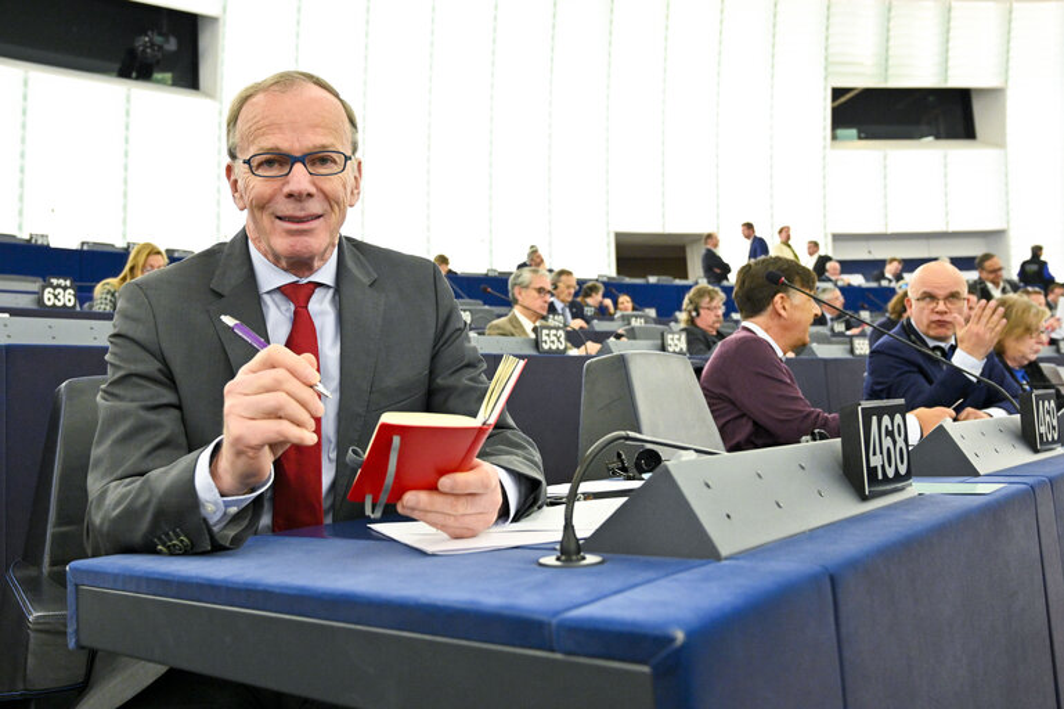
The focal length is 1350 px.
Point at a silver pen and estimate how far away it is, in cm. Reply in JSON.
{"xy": [260, 344], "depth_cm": 145.5}
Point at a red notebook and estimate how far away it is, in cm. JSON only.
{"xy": [428, 445], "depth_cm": 127.8}
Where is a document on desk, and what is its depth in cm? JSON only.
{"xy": [508, 533], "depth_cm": 138.0}
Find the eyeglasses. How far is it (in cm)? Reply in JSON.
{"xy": [289, 161], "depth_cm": 173.8}
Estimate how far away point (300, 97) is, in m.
1.74
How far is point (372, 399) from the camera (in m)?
1.74
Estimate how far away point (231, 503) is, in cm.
140.1
